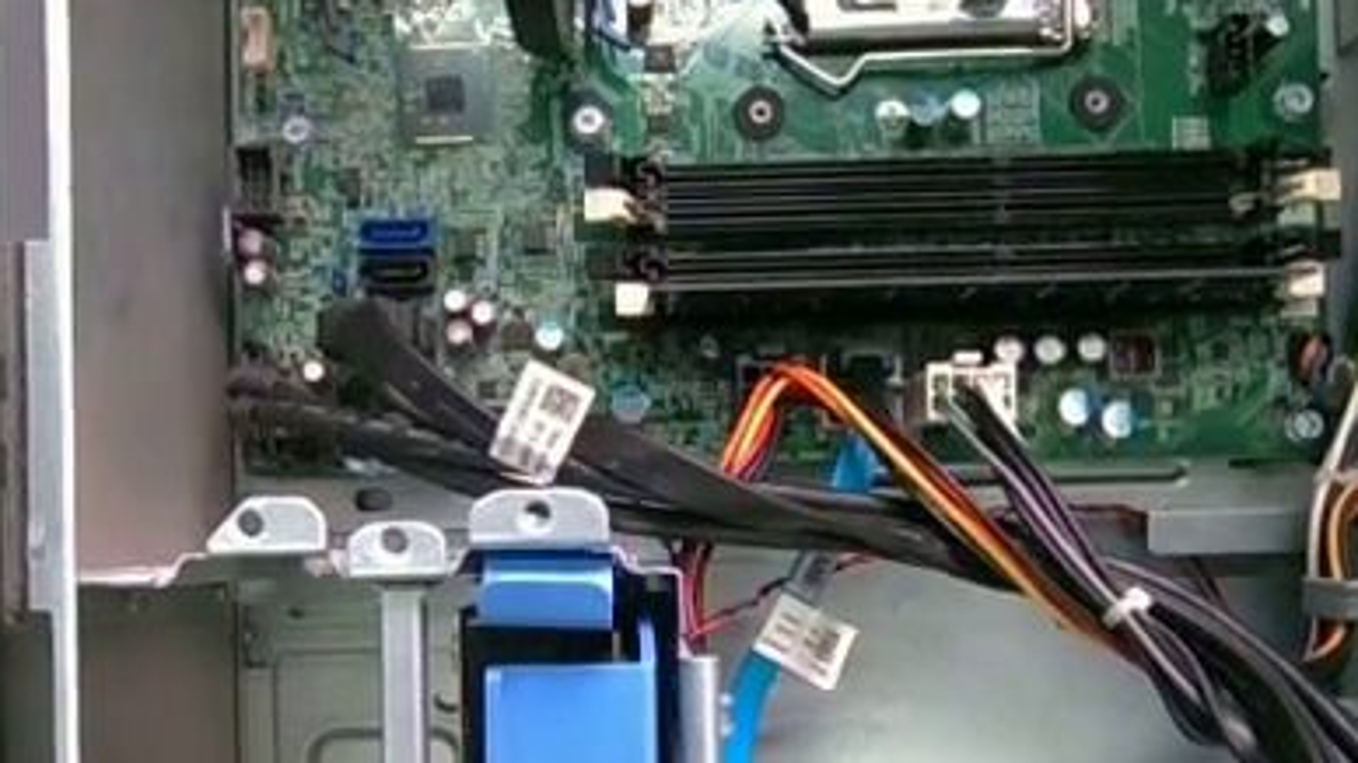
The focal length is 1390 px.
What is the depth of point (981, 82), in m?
0.308
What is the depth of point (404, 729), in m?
0.177
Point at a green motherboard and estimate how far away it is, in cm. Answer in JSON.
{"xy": [390, 103], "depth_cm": 31.4}
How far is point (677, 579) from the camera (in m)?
0.182
